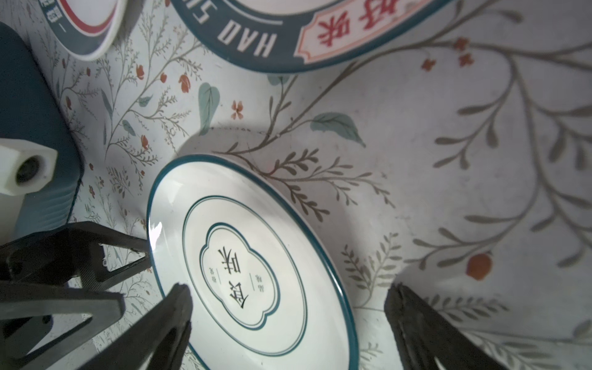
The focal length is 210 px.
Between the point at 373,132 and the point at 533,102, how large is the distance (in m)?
0.048

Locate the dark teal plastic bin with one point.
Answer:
[31,111]

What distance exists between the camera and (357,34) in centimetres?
7.0

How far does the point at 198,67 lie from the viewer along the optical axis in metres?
0.132

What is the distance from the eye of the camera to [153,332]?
6.9cm

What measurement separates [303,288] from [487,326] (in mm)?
79

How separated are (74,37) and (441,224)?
0.293m

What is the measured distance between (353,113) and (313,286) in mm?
84

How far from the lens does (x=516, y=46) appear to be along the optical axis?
6.4cm

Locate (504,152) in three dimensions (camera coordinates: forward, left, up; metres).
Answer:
(0.070, -0.071, 0.009)

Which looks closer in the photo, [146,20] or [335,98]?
[335,98]

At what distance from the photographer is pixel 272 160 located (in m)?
0.119

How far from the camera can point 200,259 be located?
0.536 ft

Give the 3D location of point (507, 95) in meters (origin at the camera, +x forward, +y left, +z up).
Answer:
(0.067, -0.069, 0.026)

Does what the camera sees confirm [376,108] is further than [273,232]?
No

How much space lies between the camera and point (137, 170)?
7.92 inches

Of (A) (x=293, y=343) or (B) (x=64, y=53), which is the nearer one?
(A) (x=293, y=343)

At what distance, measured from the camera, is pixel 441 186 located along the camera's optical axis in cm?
8.1
